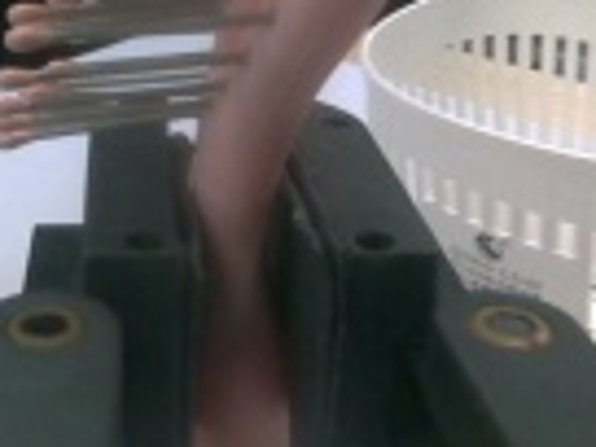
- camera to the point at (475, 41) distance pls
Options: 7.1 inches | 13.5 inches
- 13.5 inches
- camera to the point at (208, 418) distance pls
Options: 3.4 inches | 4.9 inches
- 3.4 inches
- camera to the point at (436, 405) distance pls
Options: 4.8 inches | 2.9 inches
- 2.9 inches
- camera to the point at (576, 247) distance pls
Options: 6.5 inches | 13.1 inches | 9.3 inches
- 9.3 inches
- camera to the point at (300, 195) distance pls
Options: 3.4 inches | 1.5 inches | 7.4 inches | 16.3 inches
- 3.4 inches
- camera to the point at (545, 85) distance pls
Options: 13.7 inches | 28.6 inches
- 13.7 inches
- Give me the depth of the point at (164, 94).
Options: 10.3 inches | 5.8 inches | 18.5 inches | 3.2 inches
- 3.2 inches
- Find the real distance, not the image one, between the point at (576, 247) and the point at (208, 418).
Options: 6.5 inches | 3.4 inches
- 6.5 inches
